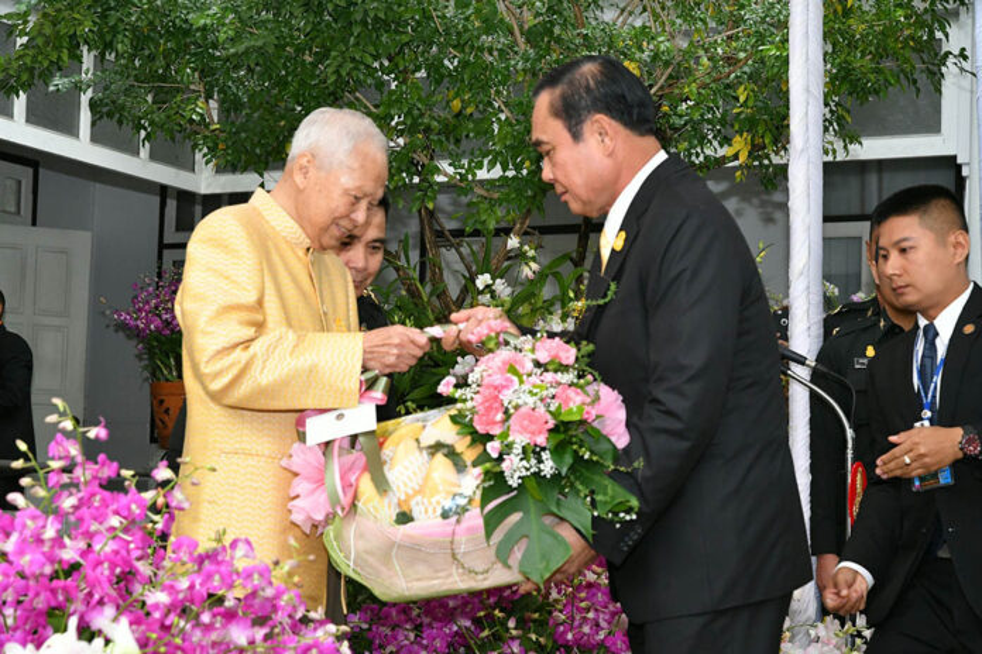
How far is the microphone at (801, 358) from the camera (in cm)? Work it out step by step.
Edges: (778, 342), (826, 371)
Real span parallel to the image plane: about 12.3 cm
Apparent span = sqrt((826 - 778)^2 + (371 - 342)^2) = 56 px
Focal length: about 1120 px
Depth = focal length * real span / apparent span = 1120 * 12.3 / 56 = 246.0 cm
